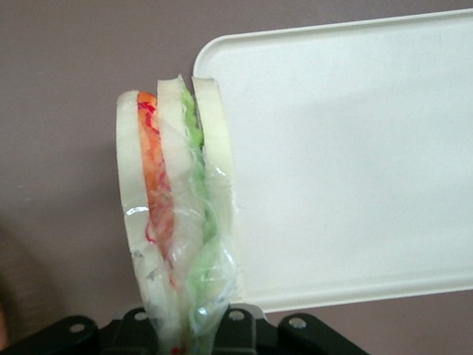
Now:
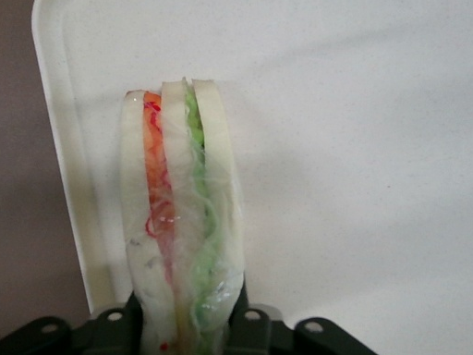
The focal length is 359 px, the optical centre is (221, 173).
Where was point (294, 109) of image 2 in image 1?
[334, 122]
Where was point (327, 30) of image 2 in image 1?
[354, 79]
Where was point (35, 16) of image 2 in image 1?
[195, 66]
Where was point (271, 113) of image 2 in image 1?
[321, 124]
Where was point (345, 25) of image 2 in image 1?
[364, 76]
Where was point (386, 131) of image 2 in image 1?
[385, 136]
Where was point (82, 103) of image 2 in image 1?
hidden
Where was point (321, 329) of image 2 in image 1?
on the gripper
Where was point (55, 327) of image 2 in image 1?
on the gripper
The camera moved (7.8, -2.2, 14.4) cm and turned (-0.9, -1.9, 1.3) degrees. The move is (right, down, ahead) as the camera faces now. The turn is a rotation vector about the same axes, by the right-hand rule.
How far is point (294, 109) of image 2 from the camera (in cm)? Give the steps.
In image 1: (334, 122)
Lens distortion: small
Without the rotation = (334, 122) rotated by (0.9, 1.9, -1.3) degrees = (346, 113)
Parallax in x = 346 − 294 = 52 px
Pixels from centre = 346 − 221 = 125 px
Depth = (focal length × move right − pixels from centre × move ahead) / parallax = (359 × 7.8 − 125 × 14.4) / 52 = (2800.2 − 1800) / 52 = 1000.2 / 52 = 19.2 cm
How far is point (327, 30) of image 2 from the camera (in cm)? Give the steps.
In image 1: (354, 79)
Lens distortion: small
Without the rotation = (354, 79) rotated by (0.9, 1.9, -1.3) degrees = (366, 69)
Parallax in x = 366 − 327 = 39 px
Pixels from centre = 366 − 221 = 145 px
Depth = (focal length × move right − pixels from centre × move ahead) / parallax = (359 × 7.8 − 145 × 14.4) / 39 = (2800.2 − 2088) / 39 = 712.2 / 39 = 18.3 cm
